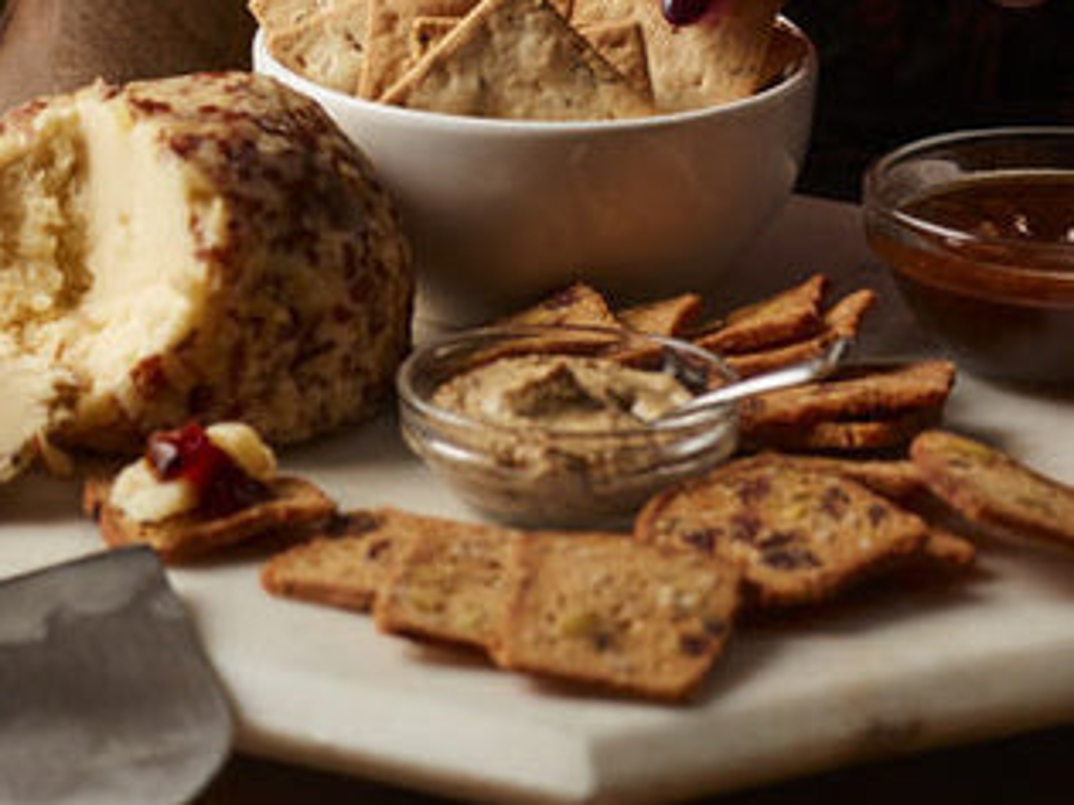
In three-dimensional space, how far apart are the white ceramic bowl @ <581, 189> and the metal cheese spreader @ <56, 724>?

0.18 m

